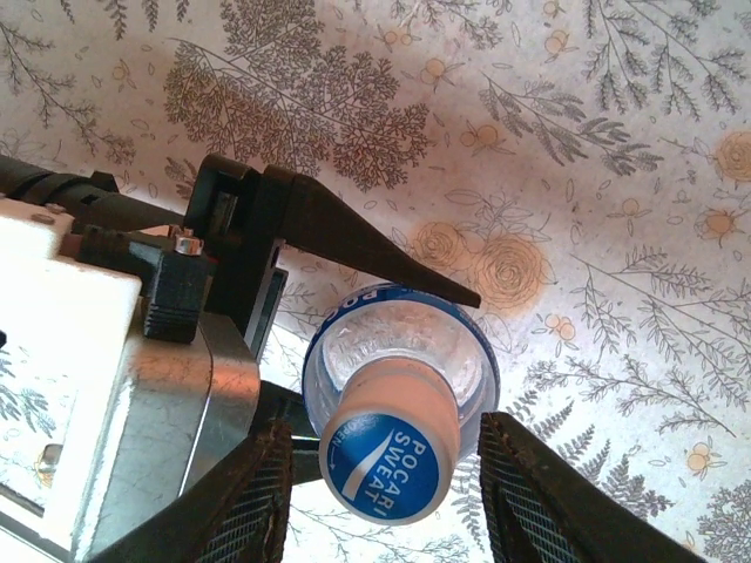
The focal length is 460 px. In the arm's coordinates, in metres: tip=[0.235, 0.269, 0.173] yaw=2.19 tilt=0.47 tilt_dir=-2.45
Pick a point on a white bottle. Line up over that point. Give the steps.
White bottle: pixel (400, 372)
Going straight down, the gripper lands at: (387, 435)
Offset right in the picture ≈ 0.003 m
Offset up in the picture ≈ 0.010 m
Picture right, in the arm's axes = (cos(yaw), sin(yaw)) = (cos(2.19), sin(2.19)) = (-0.580, 0.814)
Picture up, in the arm's axes = (-sin(yaw), cos(yaw)) = (-0.814, -0.580)
Move = offset right × picture right + offset up × picture up = 0.003 × (-0.580, 0.814) + 0.010 × (-0.814, -0.580) = (-0.010, -0.003) m
Target = tip + move = (0.235, 0.269) + (-0.010, -0.003) = (0.225, 0.266) m
Length of the move = √((-0.010)² + (-0.003)²) = 0.010 m
Lined up already (within 0.02 m)? 0.010 < 0.02, so yes
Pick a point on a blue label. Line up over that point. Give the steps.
Blue label: pixel (381, 462)
Going straight down, the gripper lands at: (387, 435)
Offset right in the picture ≈ -0.001 m
Offset up in the picture ≈ -0.005 m
Picture right, in the arm's axes = (cos(yaw), sin(yaw)) = (cos(2.19), sin(2.19)) = (-0.580, 0.814)
Picture up, in the arm's axes = (-sin(yaw), cos(yaw)) = (-0.814, -0.580)
Move = offset right × picture right + offset up × picture up = -0.001 × (-0.580, 0.814) + (-0.005) × (-0.814, -0.580) = (0.005, 0.002) m
Target = tip + move = (0.235, 0.269) + (0.005, 0.002) = (0.240, 0.271) m
Length of the move = √(0.005² + 0.002²) = 0.005 m
Lined up already (within 0.02 m)? 0.005 < 0.02, so yes
